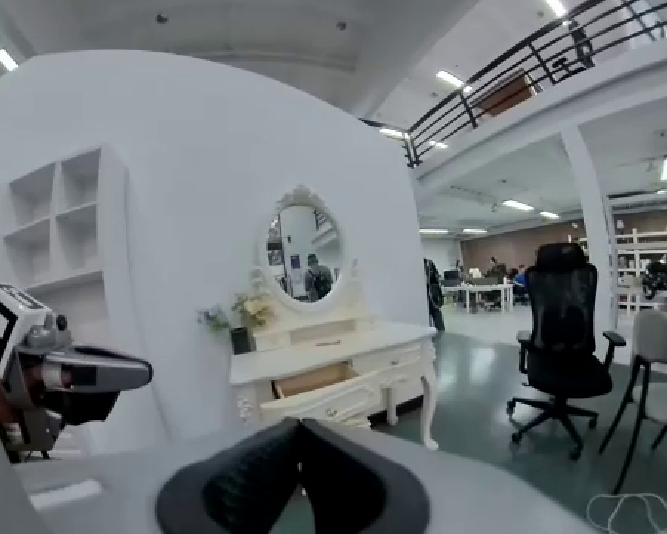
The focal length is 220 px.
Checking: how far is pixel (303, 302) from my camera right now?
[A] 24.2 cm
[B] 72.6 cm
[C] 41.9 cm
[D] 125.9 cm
D
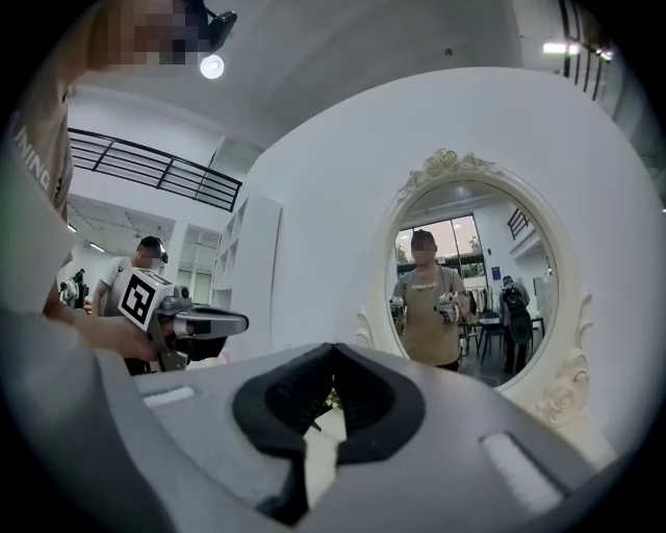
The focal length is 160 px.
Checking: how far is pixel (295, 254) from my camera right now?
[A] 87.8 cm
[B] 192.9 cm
A
